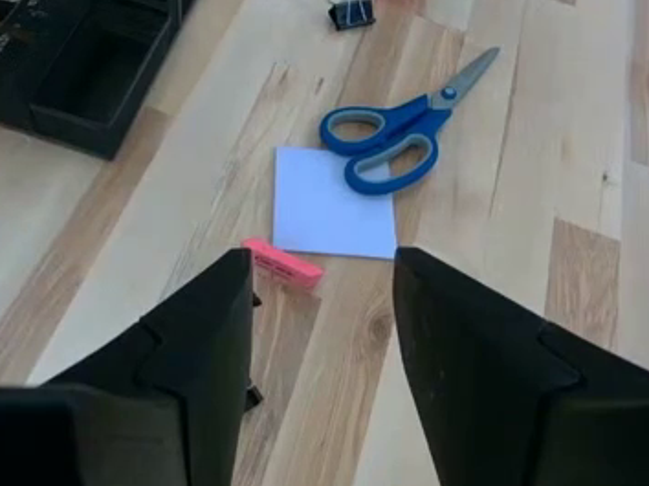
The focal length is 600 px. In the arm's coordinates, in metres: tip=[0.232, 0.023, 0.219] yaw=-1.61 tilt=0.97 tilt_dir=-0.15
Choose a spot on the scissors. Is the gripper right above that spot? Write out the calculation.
Scissors: pixel (407, 134)
Where the gripper would land: (222, 476)
Offset right in the image ~ 0.115 m
Offset up in the image ~ 0.213 m
Image right, in the arm's axes = (cos(yaw), sin(yaw)) = (cos(-1.61), sin(-1.61)) = (-0.039, -0.999)
Image up, in the arm's axes = (-sin(yaw), cos(yaw)) = (0.999, -0.039)
Move = offset right * image right + offset up * image up = 0.115 * (-0.039, -0.999) + 0.213 * (0.999, -0.039) = (0.208, -0.123) m
Target = tip + move = (0.232, 0.023) + (0.208, -0.123) = (0.440, -0.100) m
Length of the move = sqrt(0.208**2 + (-0.123)**2) = 0.242 m
Lined up (within 0.02 m)? 0.242 >= 0.02, so no
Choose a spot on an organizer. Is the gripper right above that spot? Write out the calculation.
Organizer: pixel (77, 13)
Where the gripper would land: (222, 476)
Offset right in the image ~ -0.115 m
Offset up in the image ~ 0.270 m
Image right, in the arm's axes = (cos(yaw), sin(yaw)) = (cos(-1.61), sin(-1.61)) = (-0.039, -0.999)
Image up, in the arm's axes = (-sin(yaw), cos(yaw)) = (0.999, -0.039)
Move = offset right * image right + offset up * image up = -0.115 * (-0.039, -0.999) + 0.270 * (0.999, -0.039) = (0.274, 0.104) m
Target = tip + move = (0.232, 0.023) + (0.274, 0.104) = (0.506, 0.127) m
Length of the move = sqrt(0.274**2 + 0.104**2) = 0.293 m
Lined up (within 0.02 m)? 0.293 >= 0.02, so no
